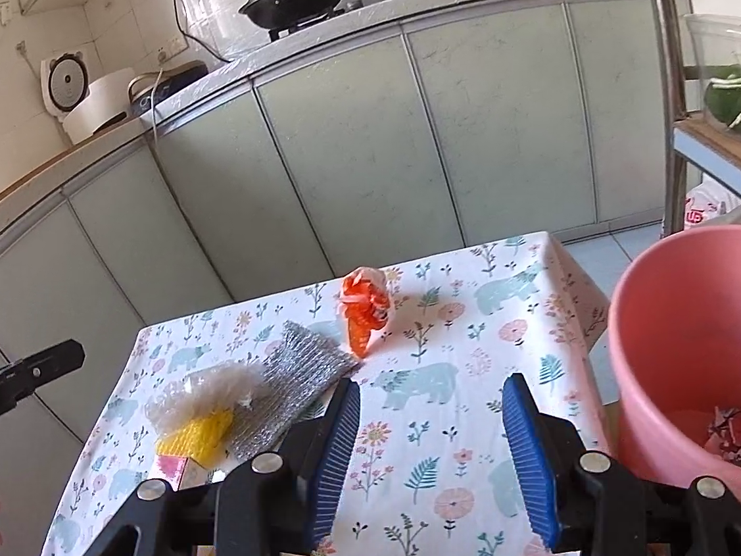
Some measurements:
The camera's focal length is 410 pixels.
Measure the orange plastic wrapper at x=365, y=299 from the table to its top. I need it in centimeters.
It's 5.6 cm tall.

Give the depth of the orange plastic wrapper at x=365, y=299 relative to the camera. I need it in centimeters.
Around 31.5 cm.

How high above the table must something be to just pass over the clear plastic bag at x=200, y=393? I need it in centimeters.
It reaches 5.5 cm.

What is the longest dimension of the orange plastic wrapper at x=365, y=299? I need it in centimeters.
It's 7.4 cm long.

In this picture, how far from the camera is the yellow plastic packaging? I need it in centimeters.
Approximately 26.2 cm.

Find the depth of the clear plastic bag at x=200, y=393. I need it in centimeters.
About 26.5 cm.

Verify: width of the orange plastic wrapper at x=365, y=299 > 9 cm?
No

